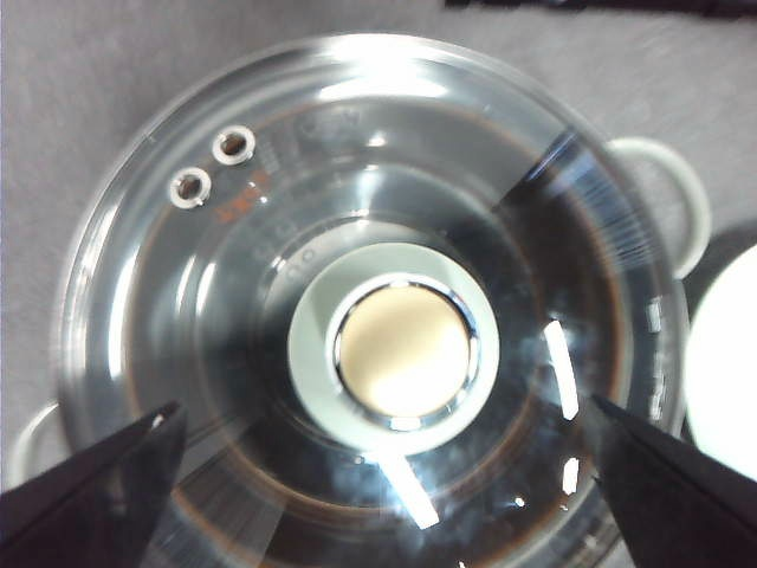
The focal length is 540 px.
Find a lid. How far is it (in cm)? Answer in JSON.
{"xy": [367, 253], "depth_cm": 17.7}
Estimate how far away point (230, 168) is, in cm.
21.0
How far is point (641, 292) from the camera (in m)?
0.231
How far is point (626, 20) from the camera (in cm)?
38.1
